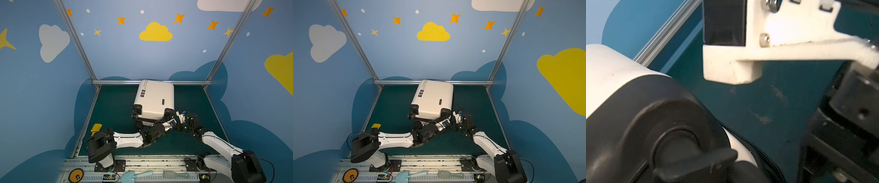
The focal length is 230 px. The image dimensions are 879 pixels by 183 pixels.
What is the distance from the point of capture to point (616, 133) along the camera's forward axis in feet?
0.300

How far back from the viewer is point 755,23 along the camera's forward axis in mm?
104

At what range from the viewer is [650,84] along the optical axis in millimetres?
108

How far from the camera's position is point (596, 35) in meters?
0.498

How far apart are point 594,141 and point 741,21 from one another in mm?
81

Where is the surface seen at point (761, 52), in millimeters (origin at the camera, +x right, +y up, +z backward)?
(13, 16, -105)

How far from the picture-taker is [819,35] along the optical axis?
0.104 m

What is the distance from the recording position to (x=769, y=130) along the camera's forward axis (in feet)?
1.025

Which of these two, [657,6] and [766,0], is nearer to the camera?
[766,0]

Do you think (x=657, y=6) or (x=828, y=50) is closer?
(x=828, y=50)

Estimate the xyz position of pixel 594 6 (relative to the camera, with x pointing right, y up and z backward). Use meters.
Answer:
(-0.309, 0.178, -0.489)

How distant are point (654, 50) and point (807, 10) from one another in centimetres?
50.4

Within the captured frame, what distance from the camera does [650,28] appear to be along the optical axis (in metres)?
0.579

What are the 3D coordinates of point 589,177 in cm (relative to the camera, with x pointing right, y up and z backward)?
(-5.8, -3.2, -8.6)

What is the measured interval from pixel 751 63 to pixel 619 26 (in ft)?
1.692

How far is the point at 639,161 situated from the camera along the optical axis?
0.093 meters

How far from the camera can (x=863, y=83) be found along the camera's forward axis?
87mm

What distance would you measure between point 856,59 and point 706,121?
71mm

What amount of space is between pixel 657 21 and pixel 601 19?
0.453 ft
